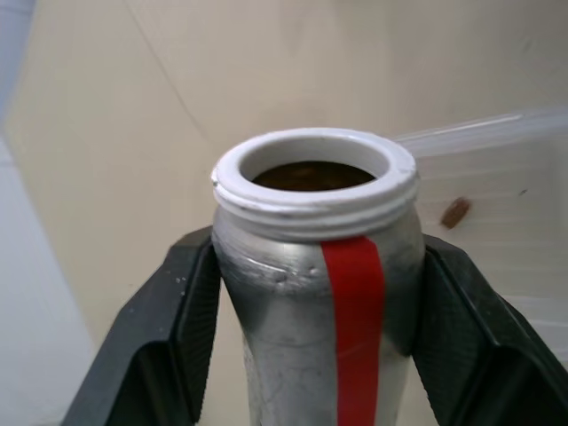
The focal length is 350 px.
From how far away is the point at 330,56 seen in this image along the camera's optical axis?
10.00 inches

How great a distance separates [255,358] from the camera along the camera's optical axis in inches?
3.22

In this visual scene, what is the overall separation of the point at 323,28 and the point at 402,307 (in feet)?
0.781

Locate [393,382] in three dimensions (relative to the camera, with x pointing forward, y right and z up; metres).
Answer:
(0.081, 0.026, -0.040)

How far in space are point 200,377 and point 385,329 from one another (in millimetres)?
40

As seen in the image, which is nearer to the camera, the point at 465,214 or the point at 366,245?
the point at 366,245

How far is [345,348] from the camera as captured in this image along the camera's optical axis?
0.069 m

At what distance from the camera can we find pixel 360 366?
7.3 cm

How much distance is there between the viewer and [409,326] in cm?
7.6

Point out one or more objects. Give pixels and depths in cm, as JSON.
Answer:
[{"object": "jar", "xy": [329, 266], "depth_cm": 6.2}]

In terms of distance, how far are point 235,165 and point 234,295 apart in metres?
0.028

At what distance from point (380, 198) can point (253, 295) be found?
0.101 feet

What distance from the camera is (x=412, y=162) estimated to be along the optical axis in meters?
0.072

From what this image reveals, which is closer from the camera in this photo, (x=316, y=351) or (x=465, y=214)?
(x=316, y=351)

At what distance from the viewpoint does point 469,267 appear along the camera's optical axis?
6.9 centimetres

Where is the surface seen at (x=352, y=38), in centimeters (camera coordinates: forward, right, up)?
(24.1, 4.8, 12.2)

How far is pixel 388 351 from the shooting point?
0.074m
